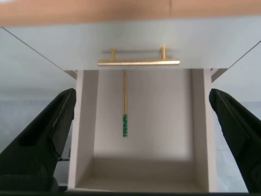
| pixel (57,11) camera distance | 21.0 cm |
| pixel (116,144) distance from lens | 55.4 cm |
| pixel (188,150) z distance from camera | 52.8 cm |
